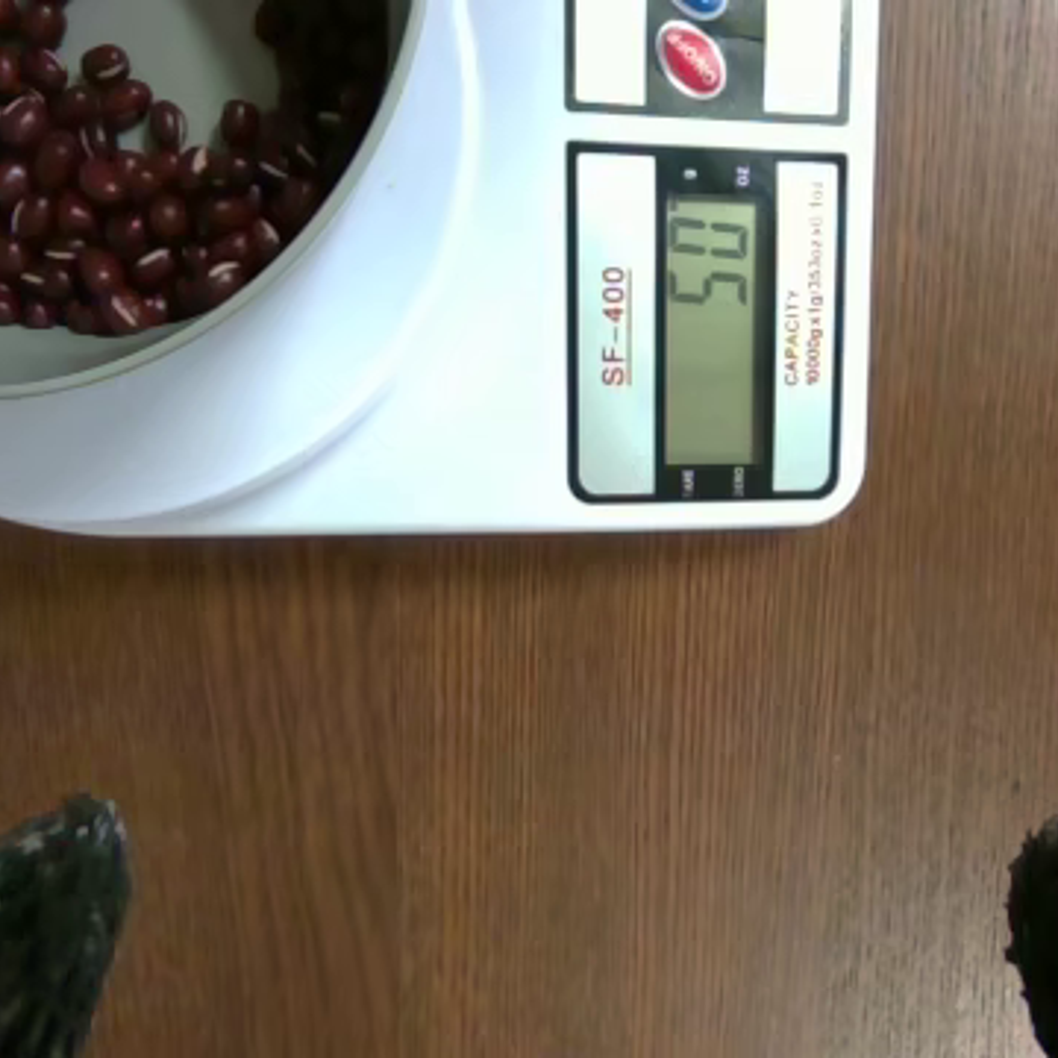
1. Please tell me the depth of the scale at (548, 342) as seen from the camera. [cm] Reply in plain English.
In camera coordinates, the scale at (548, 342) has a depth of 18.3 centimeters.
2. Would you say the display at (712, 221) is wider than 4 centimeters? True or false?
False
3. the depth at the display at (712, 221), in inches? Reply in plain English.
From the lens, the display at (712, 221) is about 7.3 inches away.
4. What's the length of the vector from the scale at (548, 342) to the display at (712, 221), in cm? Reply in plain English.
In the real scene, the scale at (548, 342) and the display at (712, 221) are separated by 4.0 centimeters, point to point.
